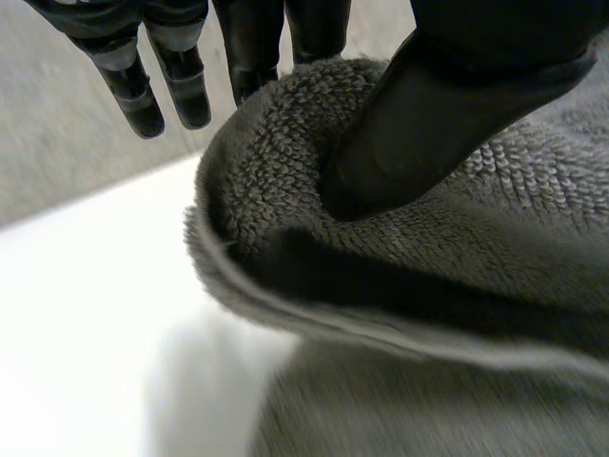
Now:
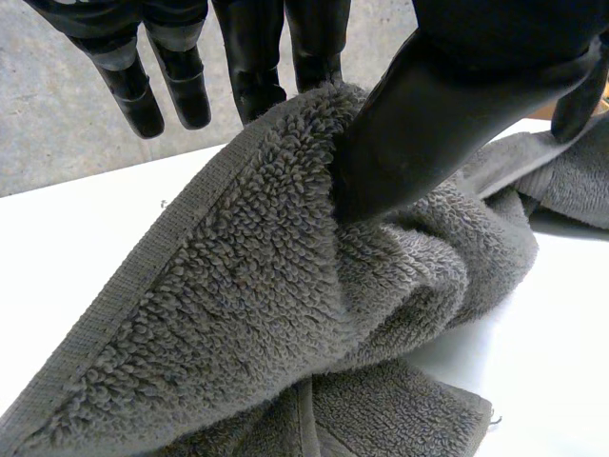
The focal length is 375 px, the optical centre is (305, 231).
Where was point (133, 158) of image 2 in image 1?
[178, 152]
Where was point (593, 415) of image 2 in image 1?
out of view
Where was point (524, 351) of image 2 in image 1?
out of view
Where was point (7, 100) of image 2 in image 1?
[50, 107]
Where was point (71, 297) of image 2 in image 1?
[157, 307]
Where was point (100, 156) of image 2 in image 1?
[146, 154]
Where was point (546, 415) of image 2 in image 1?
out of view
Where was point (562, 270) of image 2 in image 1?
out of view
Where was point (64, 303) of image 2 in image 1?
[151, 314]
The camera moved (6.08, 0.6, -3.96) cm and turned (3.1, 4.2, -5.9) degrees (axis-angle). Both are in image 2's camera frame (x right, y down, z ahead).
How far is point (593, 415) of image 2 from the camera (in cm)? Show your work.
In image 1: out of view, so can't triangulate
Depth ≈ 17.1 cm
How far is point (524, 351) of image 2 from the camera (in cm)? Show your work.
In image 1: out of view, so can't triangulate
Depth ≈ 20.5 cm
